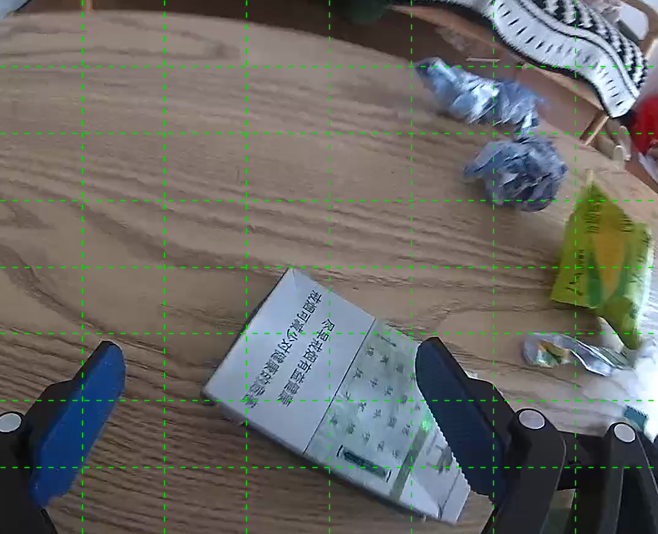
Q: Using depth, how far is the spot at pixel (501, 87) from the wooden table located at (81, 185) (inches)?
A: It comes to 9.9 inches.
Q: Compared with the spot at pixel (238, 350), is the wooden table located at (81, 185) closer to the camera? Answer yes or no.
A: no
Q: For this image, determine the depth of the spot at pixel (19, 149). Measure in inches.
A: It's 5.3 inches away.
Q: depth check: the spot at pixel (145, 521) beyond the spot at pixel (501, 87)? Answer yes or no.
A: no
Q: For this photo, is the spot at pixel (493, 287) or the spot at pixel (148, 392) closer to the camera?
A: Closer: the spot at pixel (148, 392)
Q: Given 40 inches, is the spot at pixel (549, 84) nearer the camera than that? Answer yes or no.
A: no
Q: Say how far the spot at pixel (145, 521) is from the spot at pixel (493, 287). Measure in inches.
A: My estimate is 6.9 inches.
